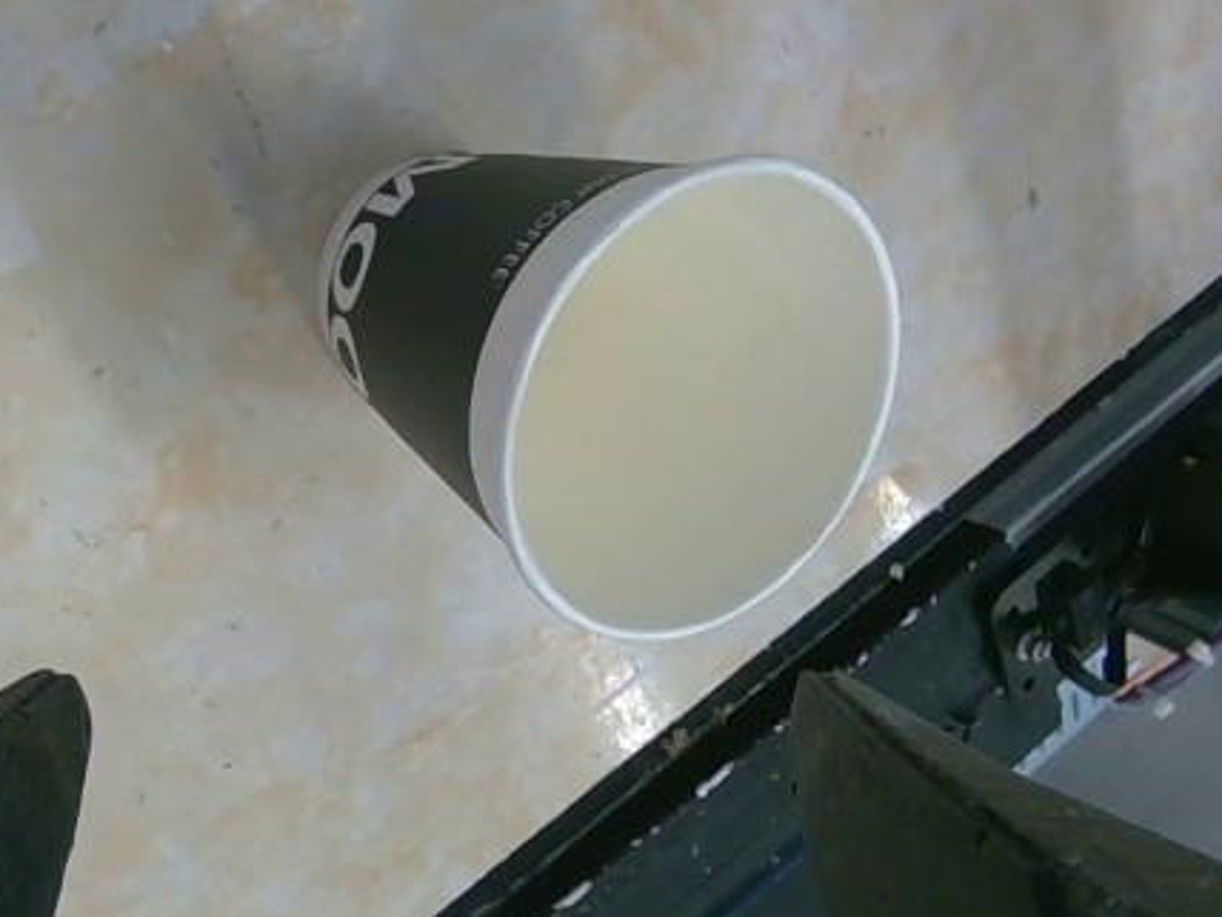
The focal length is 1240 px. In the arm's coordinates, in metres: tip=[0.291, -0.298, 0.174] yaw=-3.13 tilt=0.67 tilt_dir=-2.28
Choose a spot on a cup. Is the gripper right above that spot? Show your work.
Cup: pixel (612, 327)
Where the gripper would land: (111, 397)
Gap right in the image ≈ 0.056 m
Gap up in the image ≈ 0.031 m
Image right, in the arm's axes = (cos(yaw), sin(yaw)) = (cos(-3.13), sin(-3.13)) = (-1.000, -0.012)
Image up, in the arm's axes = (-sin(yaw), cos(yaw)) = (0.012, -1.000)
Move = gap right × image right + gap up × image up = 0.056 × (-1.000, -0.012) + 0.031 × (0.012, -1.000) = (-0.056, -0.032) m
New position = tip + move = (0.291, -0.298) + (-0.056, -0.032) = (0.235, -0.330) m
Distance to move = √((-0.056)² + (-0.032)²) = 0.064 m
Lined up (within 0.02 m)? 0.064 ≥ 0.02, so no
